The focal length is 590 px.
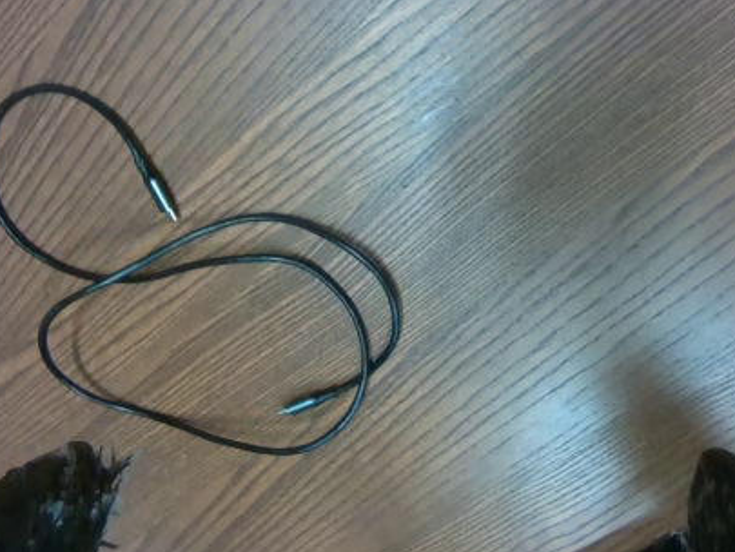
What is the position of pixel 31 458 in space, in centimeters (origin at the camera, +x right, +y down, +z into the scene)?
(-25.3, 13.8, 46.4)

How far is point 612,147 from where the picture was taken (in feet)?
0.998

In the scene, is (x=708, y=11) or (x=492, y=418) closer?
(x=708, y=11)

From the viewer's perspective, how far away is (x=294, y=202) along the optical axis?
0.353 meters

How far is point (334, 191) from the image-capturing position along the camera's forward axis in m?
0.345

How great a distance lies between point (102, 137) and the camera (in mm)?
366

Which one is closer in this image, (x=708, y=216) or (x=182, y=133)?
(x=708, y=216)

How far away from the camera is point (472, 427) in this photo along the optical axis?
0.377 m

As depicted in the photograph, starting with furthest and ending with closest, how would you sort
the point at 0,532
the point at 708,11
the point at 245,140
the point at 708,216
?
the point at 245,140, the point at 708,216, the point at 708,11, the point at 0,532

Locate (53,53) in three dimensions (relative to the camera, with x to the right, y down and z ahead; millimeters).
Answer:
(-185, -131, 355)

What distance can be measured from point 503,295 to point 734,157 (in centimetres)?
14.3

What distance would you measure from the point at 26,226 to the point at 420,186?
0.262 m

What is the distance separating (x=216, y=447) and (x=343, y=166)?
22.3 centimetres

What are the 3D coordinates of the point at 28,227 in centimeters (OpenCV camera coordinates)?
(-22.1, -3.2, 39.8)

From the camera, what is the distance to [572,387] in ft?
1.160

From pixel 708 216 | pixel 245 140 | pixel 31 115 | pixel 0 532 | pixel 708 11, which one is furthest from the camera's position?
pixel 31 115

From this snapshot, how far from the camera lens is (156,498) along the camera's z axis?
452 millimetres

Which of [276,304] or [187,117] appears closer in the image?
[187,117]

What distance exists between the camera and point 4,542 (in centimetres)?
7.4

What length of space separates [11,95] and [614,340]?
0.393 meters

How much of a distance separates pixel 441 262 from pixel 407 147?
0.069 meters

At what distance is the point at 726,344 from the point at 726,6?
182 mm

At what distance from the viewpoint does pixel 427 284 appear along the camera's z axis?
0.352 m
